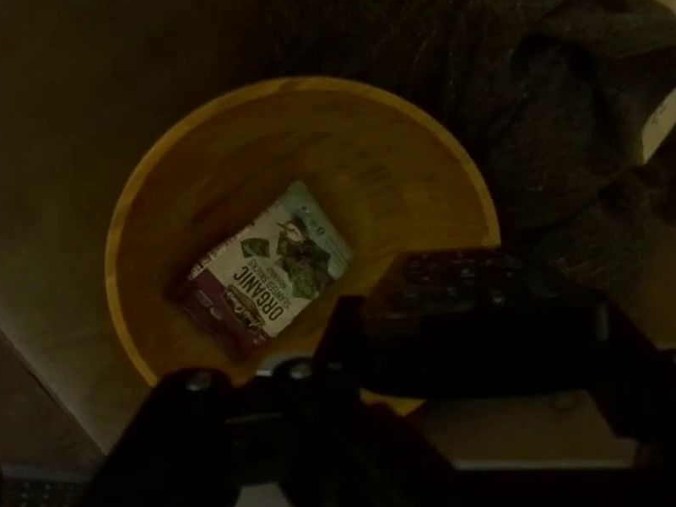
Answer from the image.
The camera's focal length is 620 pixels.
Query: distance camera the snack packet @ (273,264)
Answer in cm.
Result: Estimated at 51.5 cm.
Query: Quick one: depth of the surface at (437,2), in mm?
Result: Around 424 mm.
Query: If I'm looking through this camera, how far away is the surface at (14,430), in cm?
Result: It's 57.6 cm away.
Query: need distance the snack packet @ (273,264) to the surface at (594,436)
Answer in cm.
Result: Somewhere around 29.8 cm.
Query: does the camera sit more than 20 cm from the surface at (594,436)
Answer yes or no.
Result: Yes
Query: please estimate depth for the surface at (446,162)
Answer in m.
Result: Maybe 0.435 m.
